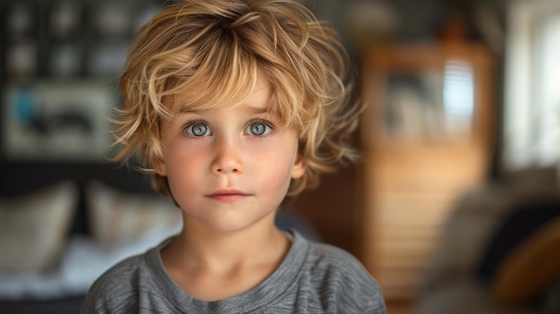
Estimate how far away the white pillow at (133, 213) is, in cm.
302.5
